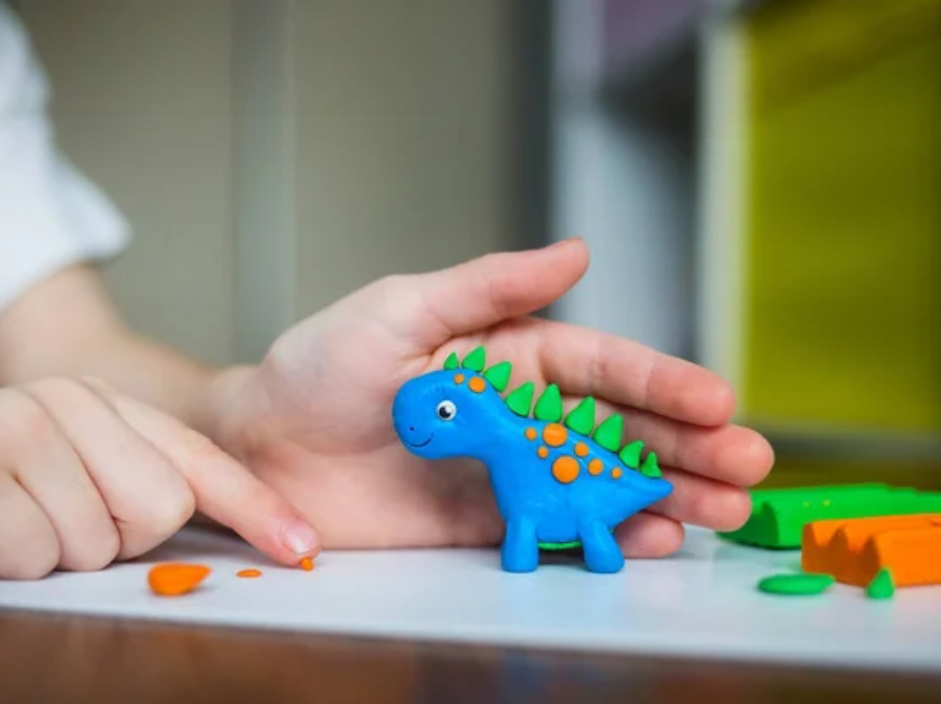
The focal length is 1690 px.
How far from the camera would you say the point at (414, 297) is? Give it in millimetres.

483

Camera distance of the green clay piece at pixel (797, 583)? Give it in millimetres.

425

What's the camera depth reading for the blue clay dinosaur? Give it in millimetres.

469

How far from the camera would you say the point at (428, 501) is? Give it in millimetres.

509

From this vantage point, how far off is the point at (414, 323)? Give it in millimetres.

484

From where this photo was taken, how far away is the point at (168, 433)? Give it in millimetres.

478

Estimate the true distance between the point at (414, 297) and the blue clay dinosaur at pixel (534, 459). Give it in millimetres.

58

